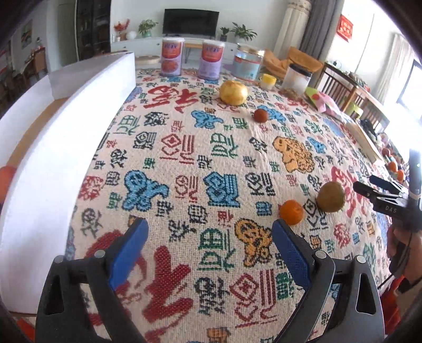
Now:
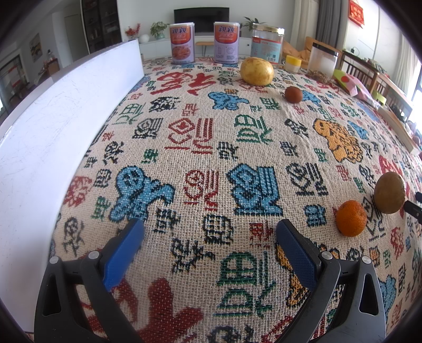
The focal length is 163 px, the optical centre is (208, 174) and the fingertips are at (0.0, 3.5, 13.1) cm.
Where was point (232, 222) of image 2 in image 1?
[206, 210]
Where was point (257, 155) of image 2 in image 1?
[225, 166]
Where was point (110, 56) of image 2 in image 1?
[111, 71]
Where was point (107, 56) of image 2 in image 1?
[109, 71]
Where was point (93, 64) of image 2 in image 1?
[98, 80]
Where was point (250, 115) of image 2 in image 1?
[223, 134]
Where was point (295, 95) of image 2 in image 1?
[262, 116]
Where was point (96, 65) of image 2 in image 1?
[100, 81]
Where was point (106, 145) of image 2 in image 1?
[111, 151]
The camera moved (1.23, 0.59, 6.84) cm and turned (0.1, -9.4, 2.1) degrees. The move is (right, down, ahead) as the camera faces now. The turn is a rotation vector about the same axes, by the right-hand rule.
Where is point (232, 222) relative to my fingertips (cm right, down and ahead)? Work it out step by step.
Same point in image 1: (206, 210)
Lens distortion: too large to triangulate
Estimated depth ≈ 11.4 cm
Right of the camera = (x - centre x) · depth / focal length = (232 - 208) · 11.4 / 163 = 1.7 cm
Down from the camera = (y - centre y) · depth / focal length = (222 - 174) · 11.4 / 163 = 3.4 cm
Offset = (right, down, depth) - fingertips = (1.7, 3.4, 11.4) - (0.0, 3.5, 13.1) = (1.7, -0.1, -1.7) cm
Between the fingers? yes
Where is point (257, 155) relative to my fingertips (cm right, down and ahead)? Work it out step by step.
Same point in image 1: (225, 166)
Lens distortion: small
With the camera's turn undone = (225, 166) rotated by (-0.1, 9.4, -2.1) degrees = (252, 165)
Disparity in y = 165 - 155 = 10 px
Pixels from centre = 165 - 174 = -9 px
Depth = (focal length · move down - pixels from centre · move ahead) / disparity = (163 · 0.59 - (-9) · 6.84) / 10 = (96.17 - (-61.56)) / 10 = 157.73 / 10 = 15.8 cm
Right of the camera ≈ 4.9 cm
Down from the camera ≈ -2.0 cm
Offset = (right, down, depth) - fingertips = (4.9, -2.0, 15.8) - (0.0, 3.5, 13.1) = (4.9, -5.5, 2.7) cm
Between the fingers? no
